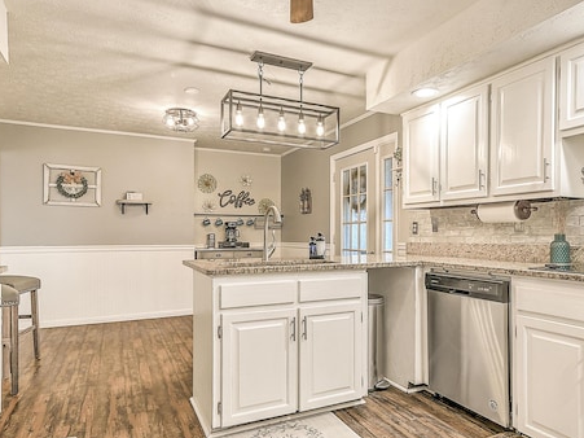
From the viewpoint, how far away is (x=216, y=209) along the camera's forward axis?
6376 mm

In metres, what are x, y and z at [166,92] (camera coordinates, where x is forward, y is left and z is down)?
(4.00, 1.18, -1.19)

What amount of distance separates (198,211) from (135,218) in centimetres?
97

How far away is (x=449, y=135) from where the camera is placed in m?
2.93

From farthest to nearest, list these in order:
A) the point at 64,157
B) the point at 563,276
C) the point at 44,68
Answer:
the point at 64,157, the point at 44,68, the point at 563,276

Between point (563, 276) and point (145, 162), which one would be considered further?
point (145, 162)

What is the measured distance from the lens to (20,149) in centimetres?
506

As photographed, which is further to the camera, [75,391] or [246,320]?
[75,391]

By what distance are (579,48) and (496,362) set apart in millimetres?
1746

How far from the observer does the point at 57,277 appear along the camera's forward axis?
16.9ft

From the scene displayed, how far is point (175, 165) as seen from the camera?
5.77 m

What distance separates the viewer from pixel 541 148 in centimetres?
228

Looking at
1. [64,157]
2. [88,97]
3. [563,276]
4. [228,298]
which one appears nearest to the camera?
[563,276]

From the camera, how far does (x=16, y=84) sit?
3853 mm

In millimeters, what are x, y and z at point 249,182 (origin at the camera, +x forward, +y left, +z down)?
(6564, 663, -578)

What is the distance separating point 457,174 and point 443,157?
19 centimetres

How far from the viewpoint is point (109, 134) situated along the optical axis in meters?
5.46

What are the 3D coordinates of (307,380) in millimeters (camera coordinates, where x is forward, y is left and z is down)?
(2393, -96, 960)

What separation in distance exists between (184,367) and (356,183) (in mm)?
2673

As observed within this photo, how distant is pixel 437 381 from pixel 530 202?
1.32 m

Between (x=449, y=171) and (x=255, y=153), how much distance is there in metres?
4.08

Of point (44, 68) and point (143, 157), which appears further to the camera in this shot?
point (143, 157)

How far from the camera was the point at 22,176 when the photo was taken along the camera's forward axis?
5.06 meters
